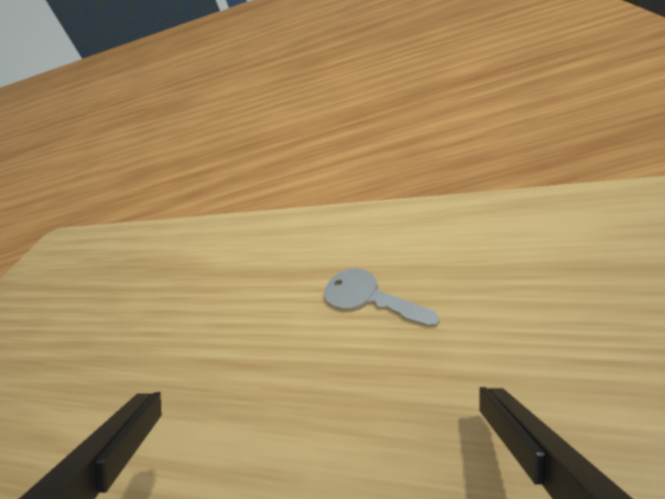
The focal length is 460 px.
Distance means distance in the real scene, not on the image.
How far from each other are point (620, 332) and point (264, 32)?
2.014ft

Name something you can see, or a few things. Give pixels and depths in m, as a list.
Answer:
- key [367, 292]: 0.206 m

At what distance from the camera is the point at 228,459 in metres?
0.17

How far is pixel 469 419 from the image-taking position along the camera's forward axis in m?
0.15

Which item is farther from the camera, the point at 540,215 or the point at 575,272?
the point at 540,215

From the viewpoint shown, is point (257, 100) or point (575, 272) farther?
point (257, 100)

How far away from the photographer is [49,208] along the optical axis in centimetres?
39.1

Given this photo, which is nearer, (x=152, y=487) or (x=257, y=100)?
(x=152, y=487)

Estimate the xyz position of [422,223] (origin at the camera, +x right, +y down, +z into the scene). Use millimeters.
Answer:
(46, -13, 235)

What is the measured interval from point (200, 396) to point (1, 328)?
6.41 inches

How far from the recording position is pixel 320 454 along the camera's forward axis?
15.9 centimetres

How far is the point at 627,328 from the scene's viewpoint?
16.3 cm

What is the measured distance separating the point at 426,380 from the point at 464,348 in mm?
20

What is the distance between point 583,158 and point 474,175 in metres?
0.06

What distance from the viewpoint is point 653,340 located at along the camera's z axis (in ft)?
0.52

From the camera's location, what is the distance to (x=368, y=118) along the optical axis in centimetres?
34.7

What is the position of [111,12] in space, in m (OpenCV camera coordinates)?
(-0.612, -0.654, 1.246)

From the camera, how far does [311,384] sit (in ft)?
0.60
